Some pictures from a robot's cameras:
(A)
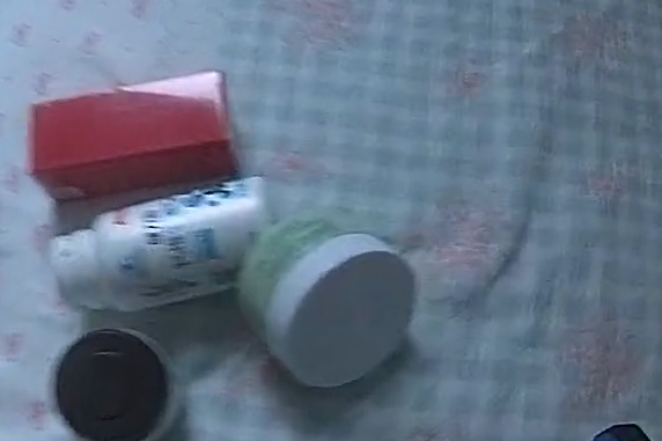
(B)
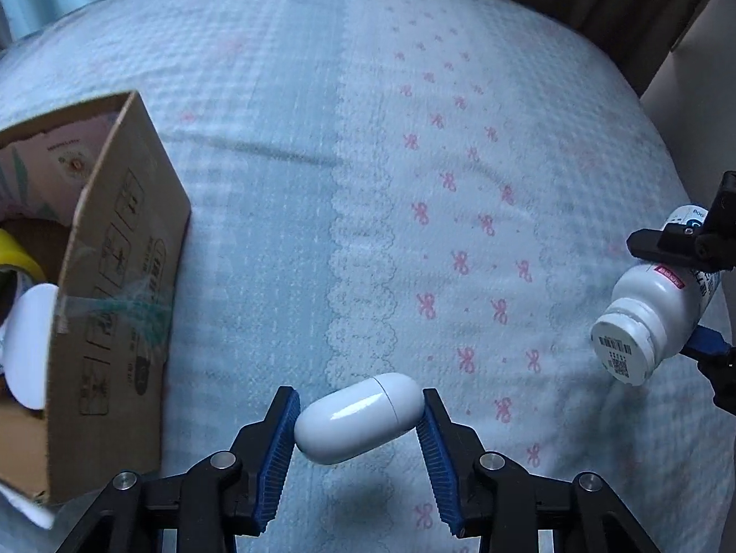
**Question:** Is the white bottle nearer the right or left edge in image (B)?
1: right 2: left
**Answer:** 1: right

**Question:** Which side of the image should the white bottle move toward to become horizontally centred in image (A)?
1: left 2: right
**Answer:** 2: right

